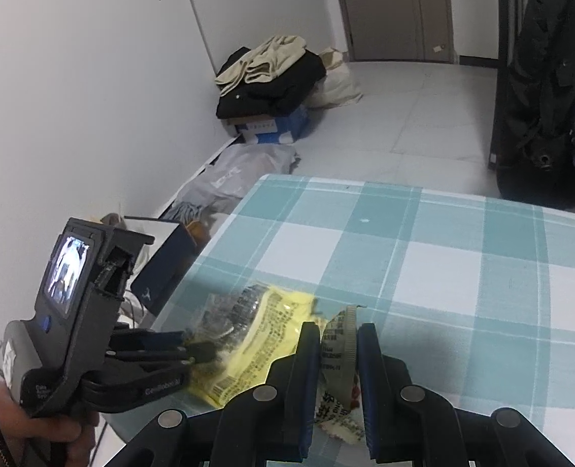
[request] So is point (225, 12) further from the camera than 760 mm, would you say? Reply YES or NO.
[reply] YES.
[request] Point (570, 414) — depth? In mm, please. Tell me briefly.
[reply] Its depth is about 125 mm.
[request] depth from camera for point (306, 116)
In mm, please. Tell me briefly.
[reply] That's 1460 mm.
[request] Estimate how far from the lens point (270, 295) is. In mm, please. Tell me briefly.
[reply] Roughly 283 mm.
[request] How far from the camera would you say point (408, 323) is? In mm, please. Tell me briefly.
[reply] Roughly 232 mm from the viewpoint.
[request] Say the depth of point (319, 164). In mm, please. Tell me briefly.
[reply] Roughly 1207 mm.
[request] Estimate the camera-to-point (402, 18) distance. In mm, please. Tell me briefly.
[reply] Point (402, 18) sits about 1792 mm away.
